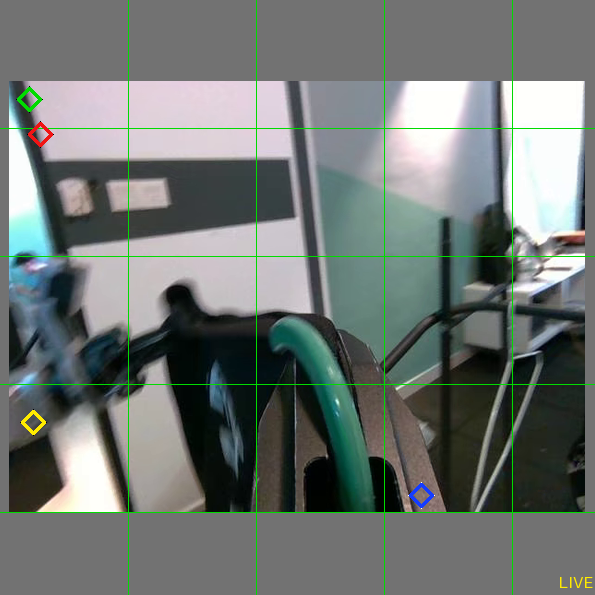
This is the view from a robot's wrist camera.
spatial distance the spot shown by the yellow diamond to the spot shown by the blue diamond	36.0 centimeters
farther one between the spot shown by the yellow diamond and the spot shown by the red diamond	the spot shown by the red diamond
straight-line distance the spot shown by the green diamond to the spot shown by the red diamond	7.4 centimeters
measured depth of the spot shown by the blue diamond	6.2 centimeters
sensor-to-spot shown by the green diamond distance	83.7 centimeters
